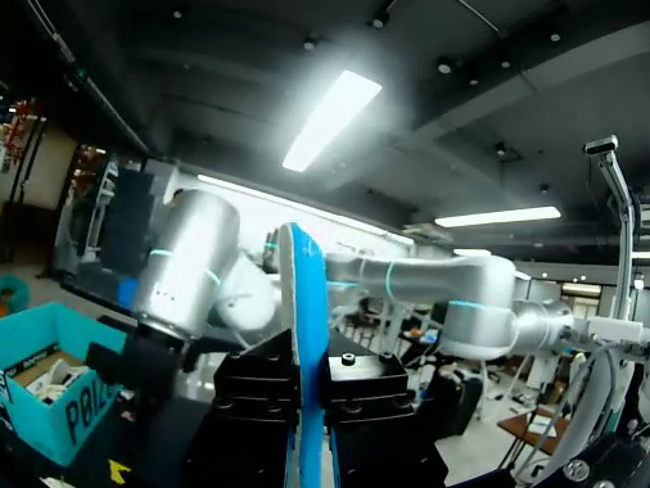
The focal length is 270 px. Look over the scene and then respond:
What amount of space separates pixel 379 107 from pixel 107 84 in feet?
11.970

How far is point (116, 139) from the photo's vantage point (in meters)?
3.788

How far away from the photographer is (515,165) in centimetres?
282.1

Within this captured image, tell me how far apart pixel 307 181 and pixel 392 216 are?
1.771 metres

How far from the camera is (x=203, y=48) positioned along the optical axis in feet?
6.967

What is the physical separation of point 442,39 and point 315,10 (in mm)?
1034

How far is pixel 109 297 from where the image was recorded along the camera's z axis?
1175 mm

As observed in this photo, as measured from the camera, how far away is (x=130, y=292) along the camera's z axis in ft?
3.956

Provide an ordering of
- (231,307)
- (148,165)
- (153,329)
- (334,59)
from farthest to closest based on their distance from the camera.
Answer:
(148,165) → (334,59) → (231,307) → (153,329)

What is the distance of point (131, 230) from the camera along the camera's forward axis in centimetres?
146.4

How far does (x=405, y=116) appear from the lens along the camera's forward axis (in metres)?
2.631

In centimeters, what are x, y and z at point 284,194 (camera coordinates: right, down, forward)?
(-72.8, -89.4, 482.9)

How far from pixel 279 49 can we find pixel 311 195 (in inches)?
117.42

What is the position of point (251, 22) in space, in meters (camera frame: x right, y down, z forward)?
(-0.634, -1.985, 1.765)

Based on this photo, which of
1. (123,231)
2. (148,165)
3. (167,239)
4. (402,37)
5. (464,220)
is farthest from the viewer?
(148,165)

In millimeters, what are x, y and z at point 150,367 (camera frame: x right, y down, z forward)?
(-176, 130, 216)

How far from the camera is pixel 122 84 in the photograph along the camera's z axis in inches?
95.11

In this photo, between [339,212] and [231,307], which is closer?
[231,307]

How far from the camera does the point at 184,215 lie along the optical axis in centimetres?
28.5

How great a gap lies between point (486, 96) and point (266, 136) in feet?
10.485

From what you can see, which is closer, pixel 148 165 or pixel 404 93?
pixel 404 93

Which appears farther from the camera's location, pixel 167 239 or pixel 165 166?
pixel 165 166

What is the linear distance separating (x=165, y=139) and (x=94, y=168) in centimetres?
163.0
